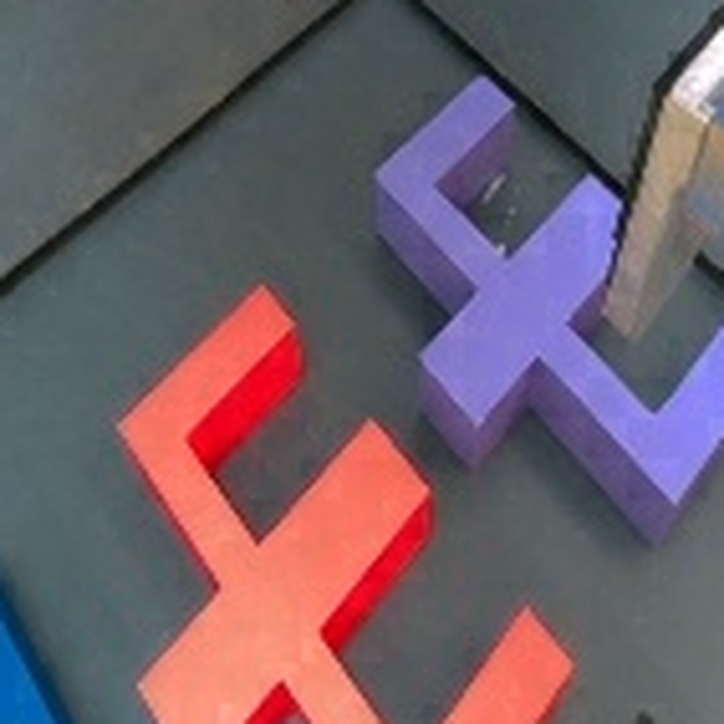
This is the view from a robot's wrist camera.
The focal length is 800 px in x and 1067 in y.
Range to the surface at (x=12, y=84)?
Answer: That's 0.344 meters.
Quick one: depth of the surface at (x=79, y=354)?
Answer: Around 0.344 meters.
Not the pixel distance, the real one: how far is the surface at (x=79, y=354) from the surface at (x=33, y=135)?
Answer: They're about 0.076 meters apart.
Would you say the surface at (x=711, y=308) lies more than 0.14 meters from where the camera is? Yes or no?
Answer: Yes.
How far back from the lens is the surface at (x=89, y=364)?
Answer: Its depth is about 0.342 meters.
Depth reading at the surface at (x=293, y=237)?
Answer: Estimated at 0.363 meters.
